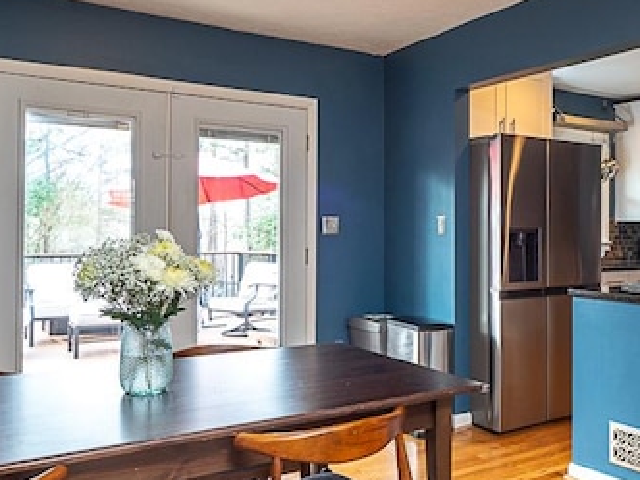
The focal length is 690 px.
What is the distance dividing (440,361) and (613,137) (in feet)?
10.2

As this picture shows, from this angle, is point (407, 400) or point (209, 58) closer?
point (407, 400)

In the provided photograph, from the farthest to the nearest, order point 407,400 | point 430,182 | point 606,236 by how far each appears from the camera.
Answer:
point 606,236, point 430,182, point 407,400

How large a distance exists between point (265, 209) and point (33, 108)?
1315 mm

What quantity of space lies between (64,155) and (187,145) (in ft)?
2.07

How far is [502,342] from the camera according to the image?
154 inches

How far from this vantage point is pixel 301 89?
4.33 metres

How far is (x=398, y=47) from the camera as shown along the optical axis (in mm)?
4402

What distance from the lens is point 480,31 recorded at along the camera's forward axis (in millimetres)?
3737

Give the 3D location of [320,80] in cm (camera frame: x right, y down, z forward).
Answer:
(2, -102, 440)

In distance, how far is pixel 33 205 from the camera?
364 cm

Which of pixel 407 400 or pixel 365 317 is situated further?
pixel 365 317

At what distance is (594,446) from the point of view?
3.09m

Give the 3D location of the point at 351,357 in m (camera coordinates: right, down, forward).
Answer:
(0.11, 0.40, 2.34)

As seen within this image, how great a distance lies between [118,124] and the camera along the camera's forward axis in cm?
382

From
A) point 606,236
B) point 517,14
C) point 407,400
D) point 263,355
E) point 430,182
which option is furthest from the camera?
point 606,236

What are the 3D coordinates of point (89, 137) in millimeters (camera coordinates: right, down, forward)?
(-1180, -536, 3766)

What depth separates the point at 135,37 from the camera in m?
3.86

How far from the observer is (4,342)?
142 inches

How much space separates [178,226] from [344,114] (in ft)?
4.24

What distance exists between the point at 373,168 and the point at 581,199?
1.37 meters

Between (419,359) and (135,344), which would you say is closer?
(135,344)

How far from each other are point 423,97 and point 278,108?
90 centimetres
